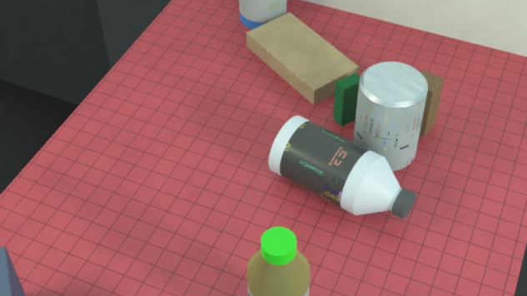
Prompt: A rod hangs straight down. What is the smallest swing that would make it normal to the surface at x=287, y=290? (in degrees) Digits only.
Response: 62

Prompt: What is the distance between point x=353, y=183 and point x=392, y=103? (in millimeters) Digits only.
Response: 93

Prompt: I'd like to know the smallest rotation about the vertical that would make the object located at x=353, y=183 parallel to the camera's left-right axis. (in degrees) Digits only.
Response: 36

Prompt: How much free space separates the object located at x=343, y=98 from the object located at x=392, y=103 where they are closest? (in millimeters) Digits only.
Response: 21

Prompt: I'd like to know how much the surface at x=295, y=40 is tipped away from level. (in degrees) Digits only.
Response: 0

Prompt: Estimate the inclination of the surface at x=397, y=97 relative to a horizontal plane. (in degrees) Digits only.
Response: 1

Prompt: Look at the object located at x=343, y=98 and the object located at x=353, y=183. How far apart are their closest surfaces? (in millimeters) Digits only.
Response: 53

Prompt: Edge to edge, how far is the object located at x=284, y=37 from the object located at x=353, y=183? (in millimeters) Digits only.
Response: 72

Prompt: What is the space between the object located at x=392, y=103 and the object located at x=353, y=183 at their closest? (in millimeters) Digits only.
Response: 13

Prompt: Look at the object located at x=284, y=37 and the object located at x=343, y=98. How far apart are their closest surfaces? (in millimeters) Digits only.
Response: 33

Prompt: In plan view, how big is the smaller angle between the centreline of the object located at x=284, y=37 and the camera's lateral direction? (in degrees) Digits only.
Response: 53

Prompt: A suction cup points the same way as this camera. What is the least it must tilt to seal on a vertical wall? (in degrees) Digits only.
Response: 47

